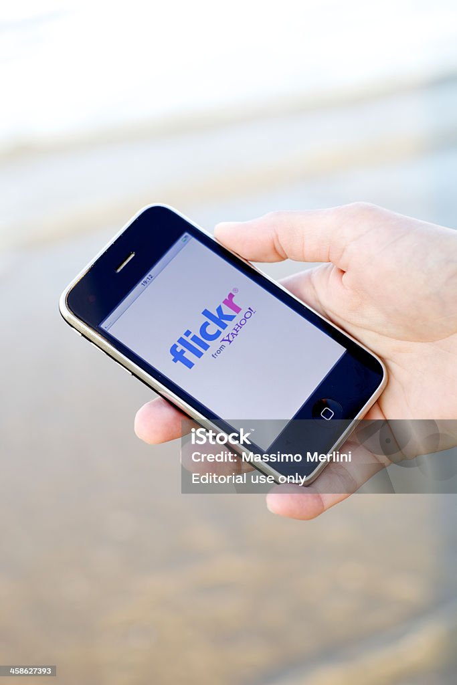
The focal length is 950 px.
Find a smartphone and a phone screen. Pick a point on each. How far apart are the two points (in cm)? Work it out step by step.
Smartphone: at (221, 341), depth ≈ 34.9 cm
Phone screen: at (223, 336), depth ≈ 35.0 cm
Offset in the image plane ≈ 0.2 cm
Depth offset = 35.0 − 34.9 = 0.1 cm
Straight-line distance = √(offset in the image plane² + depth offset²) = √(0.2² + 0.1²) = 0.2 cm
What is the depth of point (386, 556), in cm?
38.6
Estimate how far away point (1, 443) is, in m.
0.42
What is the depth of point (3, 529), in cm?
40.3
